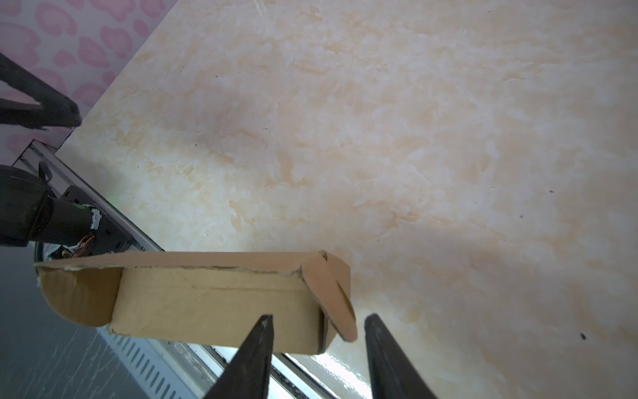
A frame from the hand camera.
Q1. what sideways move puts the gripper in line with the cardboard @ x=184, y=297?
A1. Left 9 cm

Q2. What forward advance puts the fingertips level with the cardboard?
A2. Around 4 cm

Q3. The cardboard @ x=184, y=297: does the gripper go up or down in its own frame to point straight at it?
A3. Down

